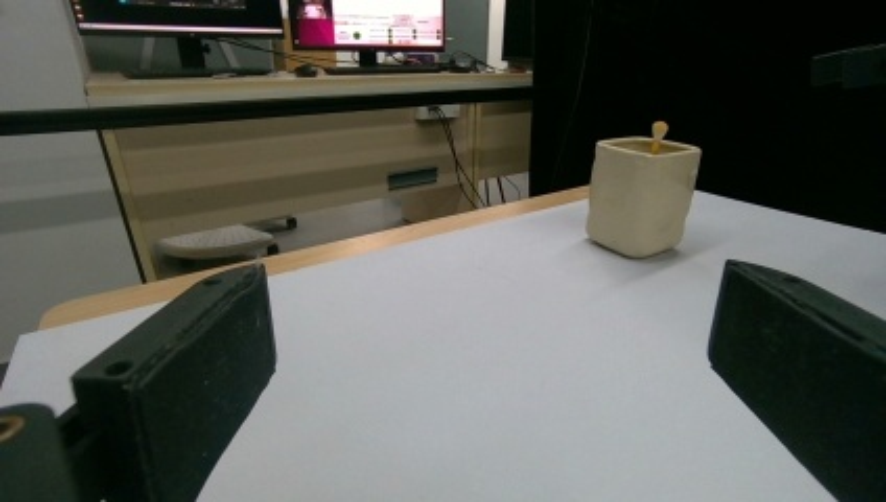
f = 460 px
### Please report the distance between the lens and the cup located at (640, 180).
Its depth is about 42.7cm.

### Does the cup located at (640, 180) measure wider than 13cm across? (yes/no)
No

